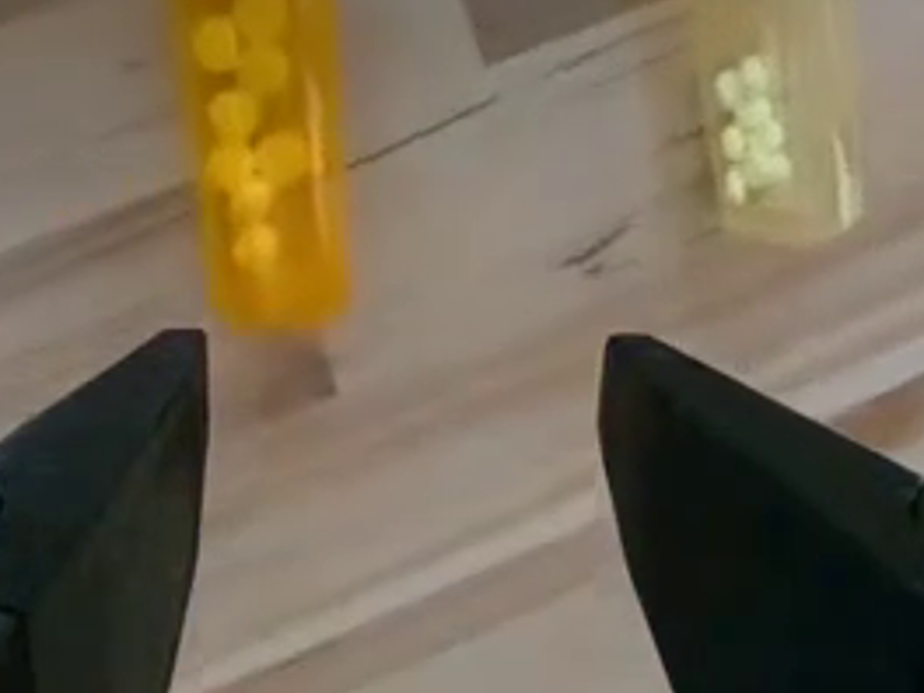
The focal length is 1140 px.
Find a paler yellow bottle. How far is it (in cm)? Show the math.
Location: (761, 40)
Opposite edges: (688, 40), (852, 32)
Size in the image = √((852 − 688)² + (40 − 32)²) = 164 px
Real size ≈ 2.8 cm
Depth = focal length × real size ÷ size in the image = 1140 × 2.8 ÷ 164 = 19.5 cm
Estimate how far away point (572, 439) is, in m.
0.20
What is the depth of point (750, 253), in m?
0.20
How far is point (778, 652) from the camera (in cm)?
7.5
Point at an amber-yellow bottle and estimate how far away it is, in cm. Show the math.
Location: (246, 113)
Opposite edges: (182, 109), (339, 104)
Size in the image = √((339 − 182)² + (109 − 104)²) = 157 px
Real size ≈ 2.3 cm
Depth = focal length × real size ÷ size in the image = 1140 × 2.3 ÷ 157 = 16.7 cm
